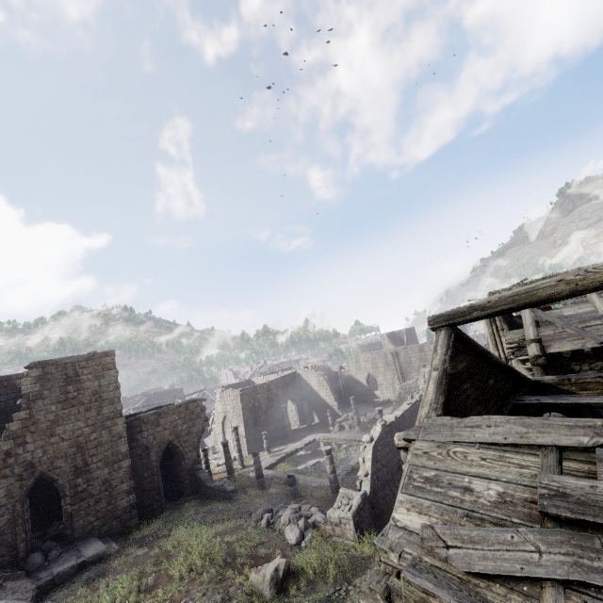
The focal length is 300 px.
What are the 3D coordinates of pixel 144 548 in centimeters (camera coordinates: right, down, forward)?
(-727, 1146, 1397)

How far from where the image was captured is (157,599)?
33.0ft

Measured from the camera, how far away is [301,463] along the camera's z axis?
89.8 feet

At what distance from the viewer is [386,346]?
72188 mm

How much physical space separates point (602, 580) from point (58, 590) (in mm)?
19153

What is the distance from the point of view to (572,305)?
45.4ft

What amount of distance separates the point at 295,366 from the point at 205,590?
145 feet

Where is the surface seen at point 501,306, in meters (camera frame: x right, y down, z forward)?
(4.25, 0.11, 6.41)

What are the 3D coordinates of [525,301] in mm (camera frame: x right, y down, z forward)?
(4514, 10, 6082)

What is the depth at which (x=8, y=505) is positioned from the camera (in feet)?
47.3

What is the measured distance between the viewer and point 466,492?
159 inches

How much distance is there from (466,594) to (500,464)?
157 centimetres

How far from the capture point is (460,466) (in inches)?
172

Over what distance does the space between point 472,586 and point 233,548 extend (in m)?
12.8

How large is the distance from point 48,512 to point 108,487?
6.09m

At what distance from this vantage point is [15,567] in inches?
550

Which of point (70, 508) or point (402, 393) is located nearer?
point (70, 508)

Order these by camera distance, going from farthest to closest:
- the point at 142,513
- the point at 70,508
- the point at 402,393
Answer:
the point at 402,393 → the point at 142,513 → the point at 70,508

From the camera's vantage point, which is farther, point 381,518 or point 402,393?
point 402,393

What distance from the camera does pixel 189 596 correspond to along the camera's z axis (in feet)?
32.7

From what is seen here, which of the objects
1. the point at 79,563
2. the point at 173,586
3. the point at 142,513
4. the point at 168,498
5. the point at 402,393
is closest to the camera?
the point at 173,586

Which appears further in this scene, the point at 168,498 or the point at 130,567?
the point at 168,498

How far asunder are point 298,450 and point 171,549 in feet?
58.7
